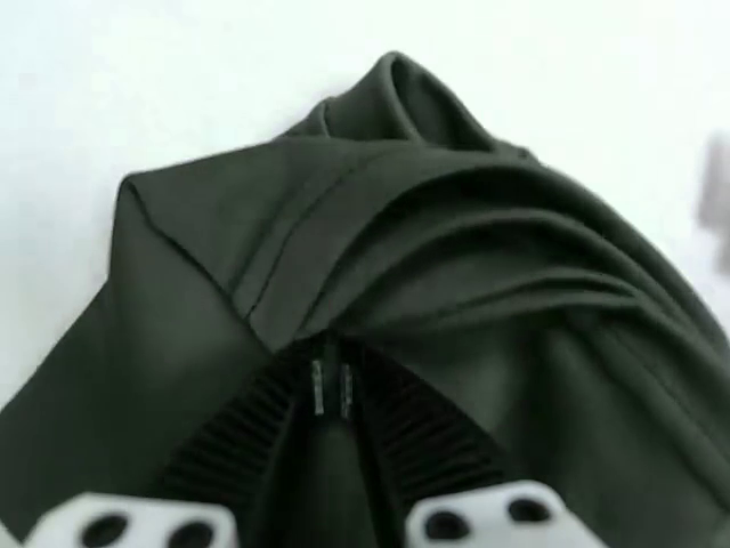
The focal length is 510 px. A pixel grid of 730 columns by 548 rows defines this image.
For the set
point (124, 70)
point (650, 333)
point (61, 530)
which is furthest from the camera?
point (124, 70)

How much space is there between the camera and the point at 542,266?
0.128 metres

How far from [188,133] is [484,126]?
0.294ft

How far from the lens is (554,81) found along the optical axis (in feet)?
0.487

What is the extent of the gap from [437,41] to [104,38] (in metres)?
0.102

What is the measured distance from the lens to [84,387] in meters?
0.145

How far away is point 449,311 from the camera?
0.128 metres

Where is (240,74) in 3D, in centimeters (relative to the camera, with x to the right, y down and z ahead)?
(-3.8, -6.0, 15.6)

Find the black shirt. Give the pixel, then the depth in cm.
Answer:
(457, 264), 13.0 cm

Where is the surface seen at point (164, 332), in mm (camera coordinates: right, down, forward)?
(-52, 16, 135)

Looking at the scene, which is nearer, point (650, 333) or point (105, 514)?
point (105, 514)

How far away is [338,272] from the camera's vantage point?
0.130 m

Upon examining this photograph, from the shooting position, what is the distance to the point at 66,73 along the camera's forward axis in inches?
6.35

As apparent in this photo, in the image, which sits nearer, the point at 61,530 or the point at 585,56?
the point at 61,530

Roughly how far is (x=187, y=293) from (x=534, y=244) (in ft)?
0.297

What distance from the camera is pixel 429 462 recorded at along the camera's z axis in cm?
8.8

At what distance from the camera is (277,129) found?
15.7 cm

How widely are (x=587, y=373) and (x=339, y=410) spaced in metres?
0.062
